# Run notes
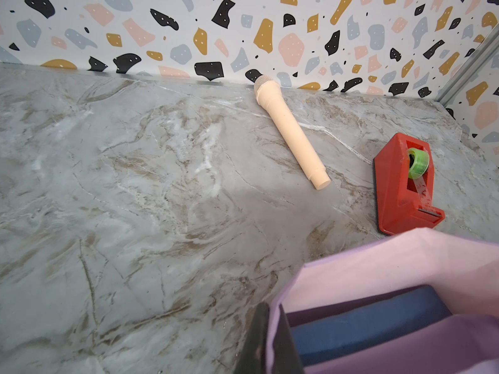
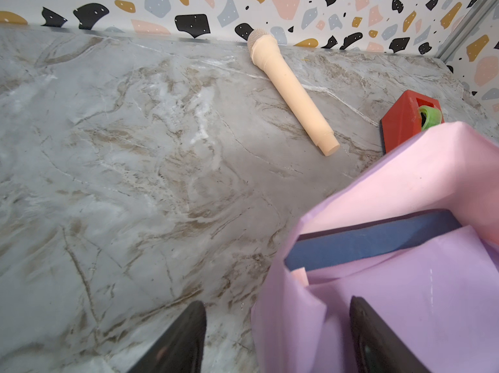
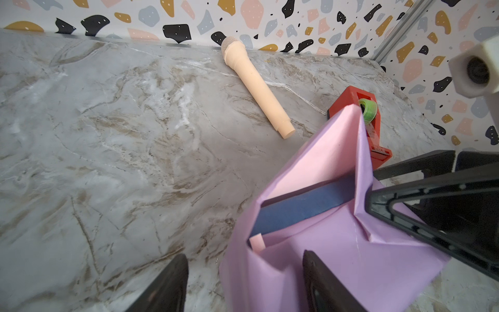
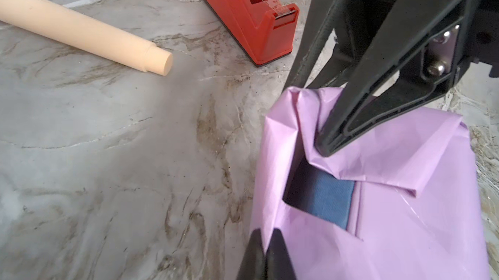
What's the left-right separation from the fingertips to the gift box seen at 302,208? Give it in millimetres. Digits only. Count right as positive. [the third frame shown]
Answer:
37
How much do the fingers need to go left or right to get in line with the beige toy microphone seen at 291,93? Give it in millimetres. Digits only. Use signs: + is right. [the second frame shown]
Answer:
24
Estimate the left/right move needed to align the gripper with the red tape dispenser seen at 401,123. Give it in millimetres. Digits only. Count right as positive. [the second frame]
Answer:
189
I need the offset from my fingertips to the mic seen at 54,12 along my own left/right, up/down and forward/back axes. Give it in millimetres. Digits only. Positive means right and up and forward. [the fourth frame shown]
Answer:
[-209, 55, 198]
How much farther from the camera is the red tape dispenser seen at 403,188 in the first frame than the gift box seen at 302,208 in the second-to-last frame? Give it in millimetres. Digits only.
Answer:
186
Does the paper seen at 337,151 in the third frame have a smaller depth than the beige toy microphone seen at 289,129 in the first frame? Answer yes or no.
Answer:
yes
